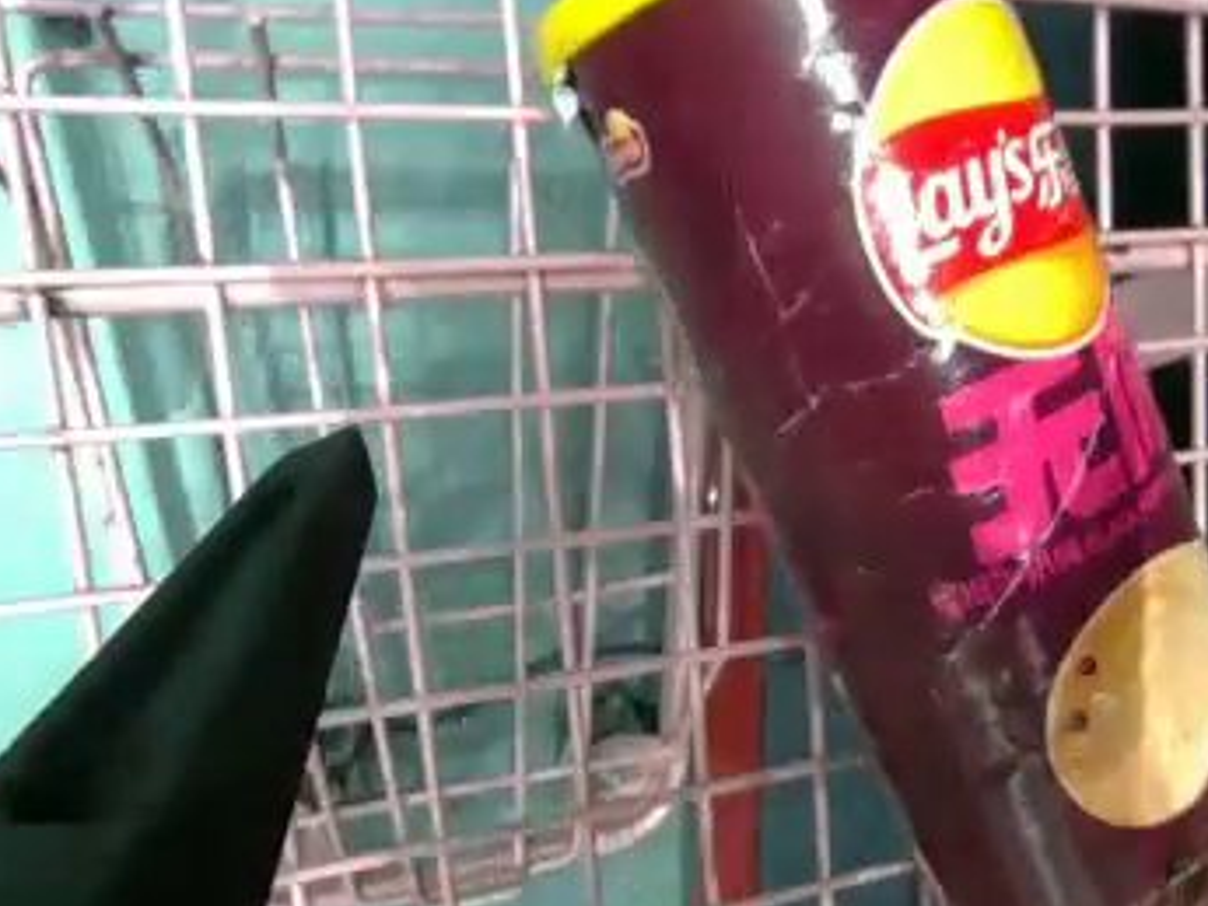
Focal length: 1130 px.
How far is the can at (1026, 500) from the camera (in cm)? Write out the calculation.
True size ≈ 5.9 cm
Opposite edges: (800, 581), (1169, 450)
Size in the image = √((1169 − 800)² + (581 − 450)²) = 392 px
Depth = focal length × true size ÷ size in the image = 1130 × 5.9 ÷ 392 = 17.0 cm
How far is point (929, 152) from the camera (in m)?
0.150
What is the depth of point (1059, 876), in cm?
16.5
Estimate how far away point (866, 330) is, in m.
0.155
